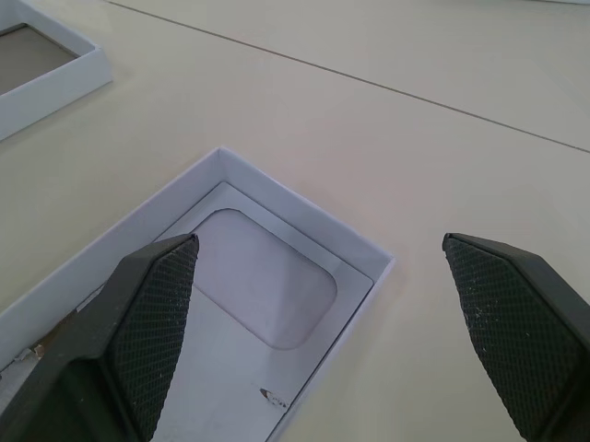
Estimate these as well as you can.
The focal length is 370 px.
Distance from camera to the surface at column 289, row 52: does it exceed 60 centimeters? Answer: Nope
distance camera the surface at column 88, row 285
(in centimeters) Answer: 16.1
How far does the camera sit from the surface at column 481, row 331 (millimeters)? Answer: 83
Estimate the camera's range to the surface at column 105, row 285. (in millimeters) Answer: 70
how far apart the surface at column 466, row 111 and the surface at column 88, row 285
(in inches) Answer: 10.1
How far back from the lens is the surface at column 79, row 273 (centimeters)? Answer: 15.3
